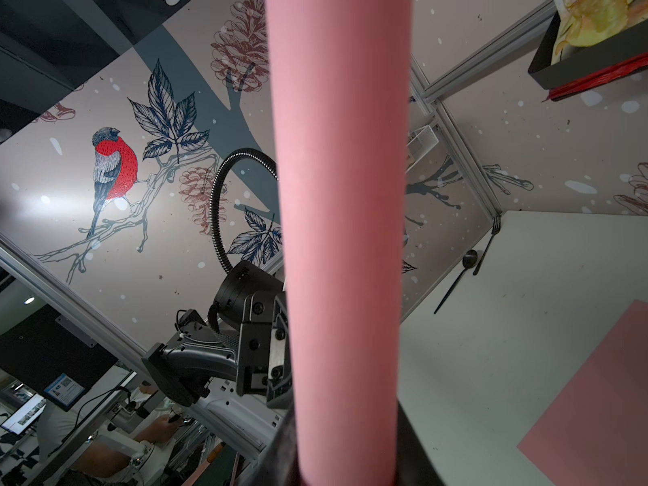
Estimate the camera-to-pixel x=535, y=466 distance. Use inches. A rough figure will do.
14
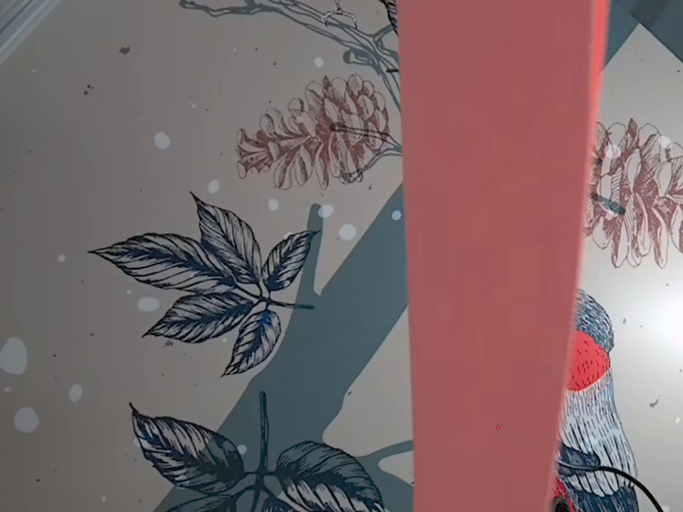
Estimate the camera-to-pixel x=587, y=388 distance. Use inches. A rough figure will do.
25
